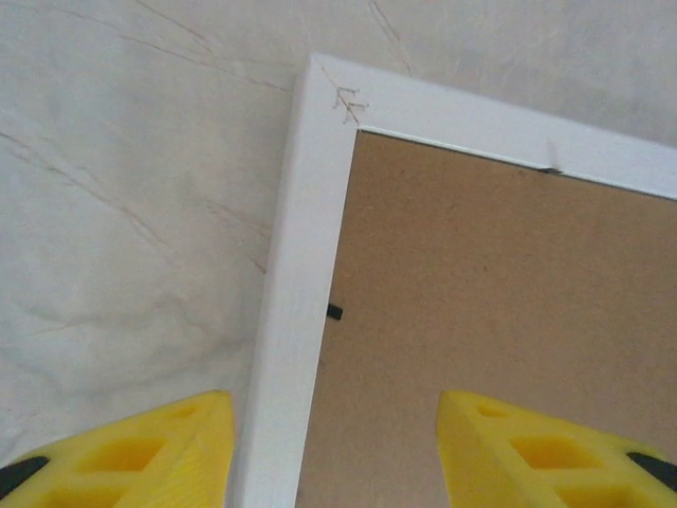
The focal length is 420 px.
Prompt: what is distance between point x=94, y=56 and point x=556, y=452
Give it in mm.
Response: 159 millimetres.

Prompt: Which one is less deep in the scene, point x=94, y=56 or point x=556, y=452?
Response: Point x=556, y=452.

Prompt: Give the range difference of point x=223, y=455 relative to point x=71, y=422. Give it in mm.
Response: -56 millimetres.

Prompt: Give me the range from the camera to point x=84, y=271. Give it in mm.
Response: 136 millimetres.

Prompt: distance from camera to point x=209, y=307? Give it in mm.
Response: 147 millimetres.

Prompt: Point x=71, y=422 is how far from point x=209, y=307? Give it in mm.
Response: 61 millimetres.

